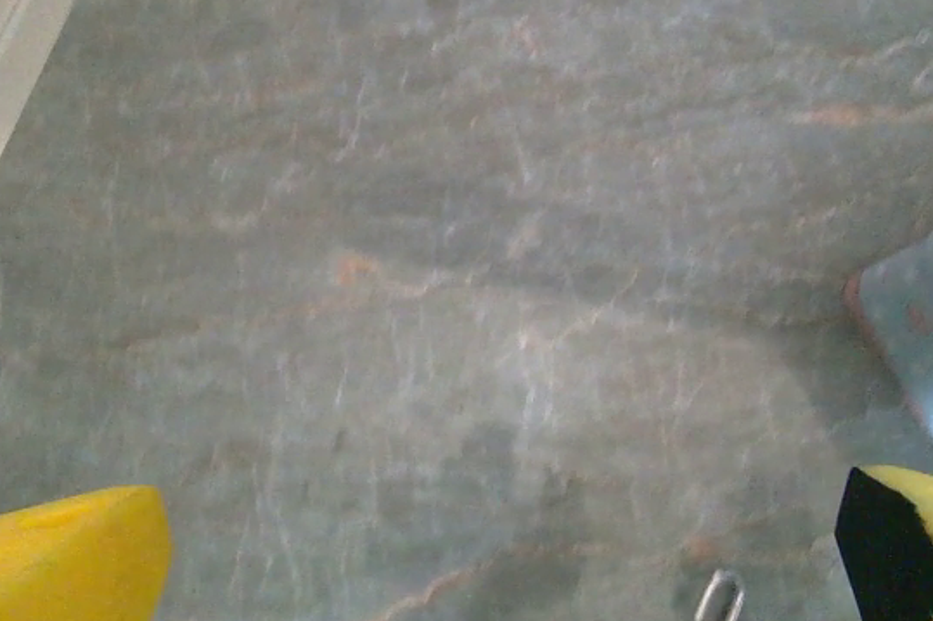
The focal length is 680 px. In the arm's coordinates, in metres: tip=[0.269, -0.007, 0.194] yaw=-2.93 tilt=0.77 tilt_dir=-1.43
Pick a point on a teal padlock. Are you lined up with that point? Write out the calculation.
Teal padlock: at (729, 582)
Spot straight below the gripper: (474, 485)
Gap right in the image ≈ 0.099 m
Gap up in the image ≈ -0.037 m
Image right, in the arm's axes = (cos(yaw), sin(yaw)) = (cos(-2.93), sin(-2.93)) = (-0.978, -0.210)
Image up, in the arm's axes = (-sin(yaw), cos(yaw)) = (0.210, -0.978)
Move = gap right · image right + gap up · image up = 0.099 · (-0.978, -0.210) + (-0.037) · (0.210, -0.978) = (-0.105, 0.015) m
Goal = tip + move = (0.269, -0.007) + (-0.105, 0.015) = (0.164, 0.008) m
Distance to move = √((-0.105)² + 0.015²) = 0.106 m
Lined up (within 0.02 m)? 0.106 ≥ 0.02, so no
